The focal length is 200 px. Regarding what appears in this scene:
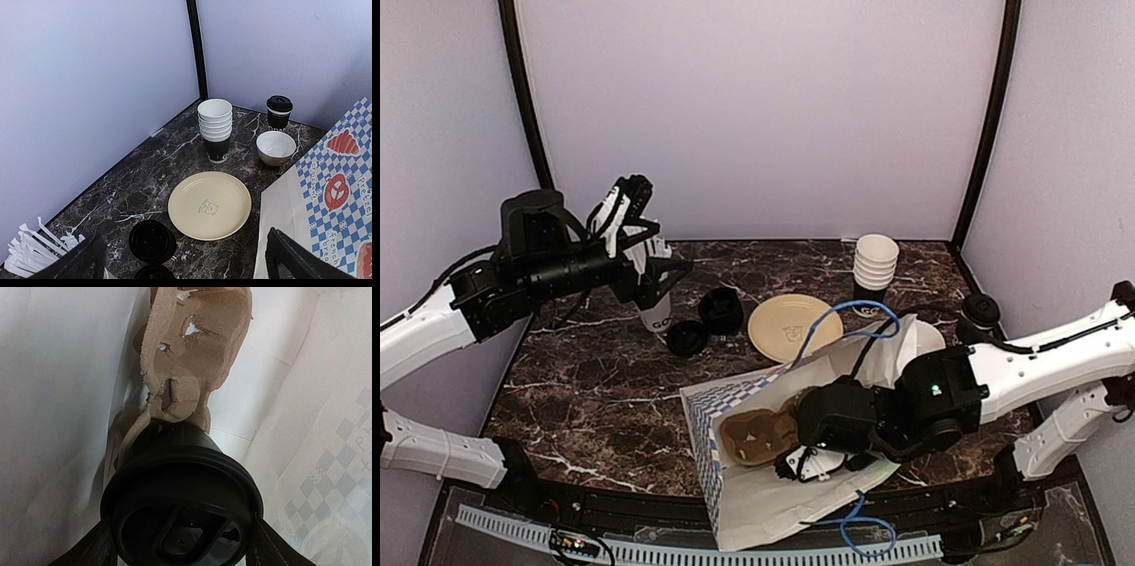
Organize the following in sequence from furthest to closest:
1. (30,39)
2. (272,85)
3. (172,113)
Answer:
(172,113) > (272,85) > (30,39)

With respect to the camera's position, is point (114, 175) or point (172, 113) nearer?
point (114, 175)

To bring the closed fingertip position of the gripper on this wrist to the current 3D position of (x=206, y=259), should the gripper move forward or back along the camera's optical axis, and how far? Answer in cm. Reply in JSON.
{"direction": "forward", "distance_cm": 27.5}

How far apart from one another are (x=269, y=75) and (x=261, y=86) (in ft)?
0.218

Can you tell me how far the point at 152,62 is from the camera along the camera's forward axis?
67.8 cm

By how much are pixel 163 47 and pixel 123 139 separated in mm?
374

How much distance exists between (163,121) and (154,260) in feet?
1.868

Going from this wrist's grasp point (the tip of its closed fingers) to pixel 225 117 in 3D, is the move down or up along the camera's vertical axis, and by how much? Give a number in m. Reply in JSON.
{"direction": "up", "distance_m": 0.110}

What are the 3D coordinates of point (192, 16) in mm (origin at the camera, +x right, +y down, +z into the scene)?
(47, -536, 746)

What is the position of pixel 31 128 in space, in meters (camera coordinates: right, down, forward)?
(-0.386, -0.030, 0.414)

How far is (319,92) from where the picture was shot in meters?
0.608

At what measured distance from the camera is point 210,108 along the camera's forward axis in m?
0.506

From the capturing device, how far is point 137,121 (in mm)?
704

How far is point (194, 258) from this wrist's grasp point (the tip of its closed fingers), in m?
0.345

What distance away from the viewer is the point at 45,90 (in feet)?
1.378

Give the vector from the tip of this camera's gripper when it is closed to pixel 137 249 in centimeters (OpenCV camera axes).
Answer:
(-9.1, 16.8, 26.6)

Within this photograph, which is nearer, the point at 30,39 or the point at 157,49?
the point at 30,39

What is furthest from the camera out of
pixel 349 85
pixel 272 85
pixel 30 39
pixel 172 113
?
pixel 172 113

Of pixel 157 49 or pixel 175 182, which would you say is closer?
pixel 175 182

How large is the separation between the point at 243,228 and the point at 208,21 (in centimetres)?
78.2

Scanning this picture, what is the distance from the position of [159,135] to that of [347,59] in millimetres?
745

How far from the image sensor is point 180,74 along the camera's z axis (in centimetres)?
81.9

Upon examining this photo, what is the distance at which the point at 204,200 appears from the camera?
1.592ft

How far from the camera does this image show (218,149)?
0.544 meters

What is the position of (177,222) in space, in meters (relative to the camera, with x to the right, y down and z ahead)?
(-0.008, 0.189, 0.435)

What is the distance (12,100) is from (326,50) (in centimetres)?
94.4

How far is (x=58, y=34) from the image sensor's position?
0.396 m
